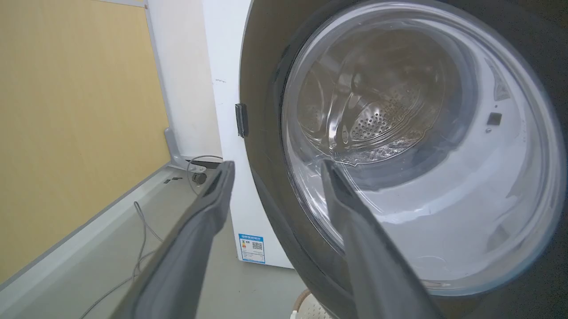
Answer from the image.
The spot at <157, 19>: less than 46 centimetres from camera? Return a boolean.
false
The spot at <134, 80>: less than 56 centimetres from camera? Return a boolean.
false
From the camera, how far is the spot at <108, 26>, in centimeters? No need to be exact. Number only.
71
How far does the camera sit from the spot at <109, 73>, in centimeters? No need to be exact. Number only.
74
